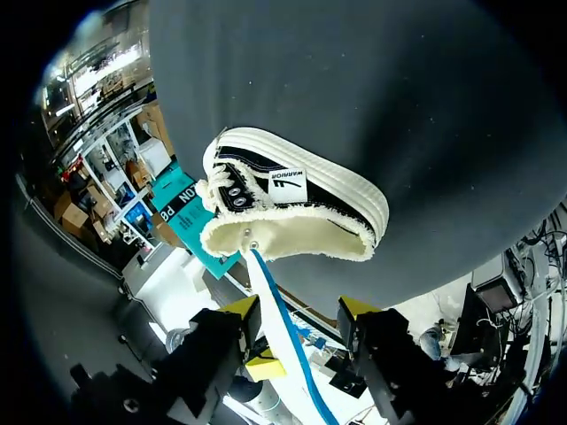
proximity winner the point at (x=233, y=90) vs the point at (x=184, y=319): The point at (x=233, y=90).
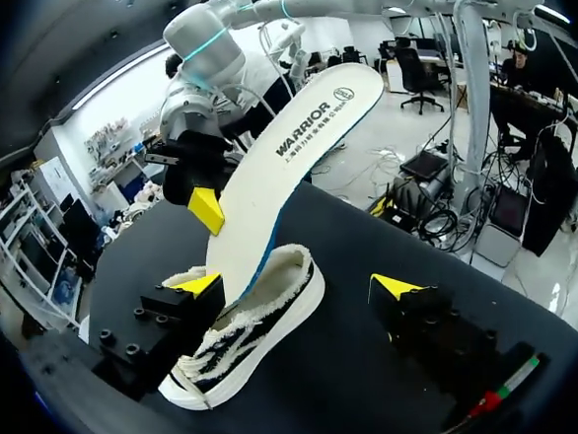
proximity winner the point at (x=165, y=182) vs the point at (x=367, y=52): The point at (x=165, y=182).
